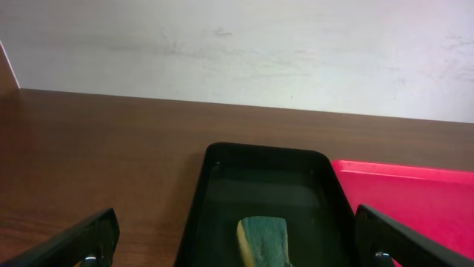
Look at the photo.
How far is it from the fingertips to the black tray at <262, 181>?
28.2 cm
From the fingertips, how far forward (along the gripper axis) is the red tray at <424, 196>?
22.1 cm
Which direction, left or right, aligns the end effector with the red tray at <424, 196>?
Right
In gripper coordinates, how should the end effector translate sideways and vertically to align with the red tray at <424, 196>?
29.0 cm to the right / 17.8 cm down
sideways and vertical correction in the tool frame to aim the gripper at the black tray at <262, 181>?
3.8 cm to the right / 15.7 cm down
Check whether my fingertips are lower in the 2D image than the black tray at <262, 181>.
Yes
